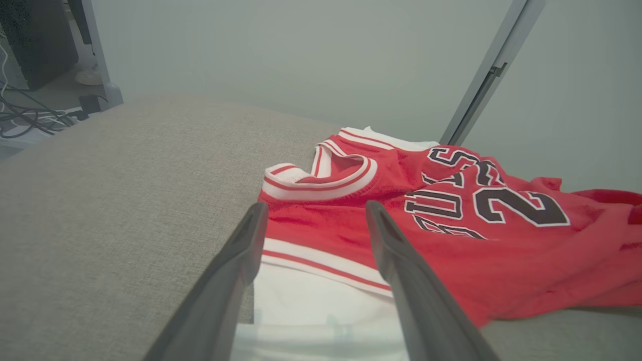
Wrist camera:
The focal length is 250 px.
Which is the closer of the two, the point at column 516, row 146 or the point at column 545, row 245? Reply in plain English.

That would be the point at column 545, row 245.

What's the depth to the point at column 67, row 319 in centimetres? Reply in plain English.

Its depth is about 13.0 centimeters.

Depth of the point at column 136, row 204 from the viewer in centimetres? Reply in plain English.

I'd say 19.6 centimeters.

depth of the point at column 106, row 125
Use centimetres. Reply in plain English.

The camera is 28.9 centimeters from the point at column 106, row 125.

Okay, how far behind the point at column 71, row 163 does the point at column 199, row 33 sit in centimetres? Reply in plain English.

The point at column 199, row 33 sits 33.2 centimeters further back.

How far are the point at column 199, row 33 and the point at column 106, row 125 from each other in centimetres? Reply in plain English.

They're about 39.5 centimeters apart.

